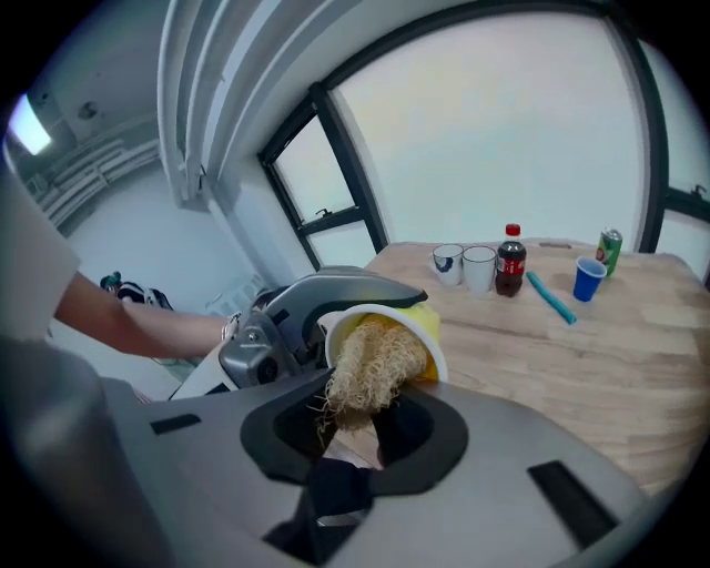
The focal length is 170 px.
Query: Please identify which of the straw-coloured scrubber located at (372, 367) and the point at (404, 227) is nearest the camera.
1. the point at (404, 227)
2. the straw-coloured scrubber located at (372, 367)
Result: 2
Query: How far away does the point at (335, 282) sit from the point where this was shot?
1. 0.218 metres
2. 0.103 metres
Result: 2
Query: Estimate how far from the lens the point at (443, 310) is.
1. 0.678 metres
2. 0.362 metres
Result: 2
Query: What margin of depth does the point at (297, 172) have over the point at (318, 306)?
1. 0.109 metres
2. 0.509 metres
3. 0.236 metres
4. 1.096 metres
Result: 4
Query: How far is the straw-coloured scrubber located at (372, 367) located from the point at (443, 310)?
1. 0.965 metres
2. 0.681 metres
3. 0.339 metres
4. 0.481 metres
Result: 3
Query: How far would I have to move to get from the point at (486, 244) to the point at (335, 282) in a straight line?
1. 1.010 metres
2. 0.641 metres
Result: 2
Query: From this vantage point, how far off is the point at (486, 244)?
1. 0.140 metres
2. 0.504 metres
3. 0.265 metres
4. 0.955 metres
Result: 2
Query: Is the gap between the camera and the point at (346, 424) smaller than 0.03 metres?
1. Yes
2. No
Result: 2
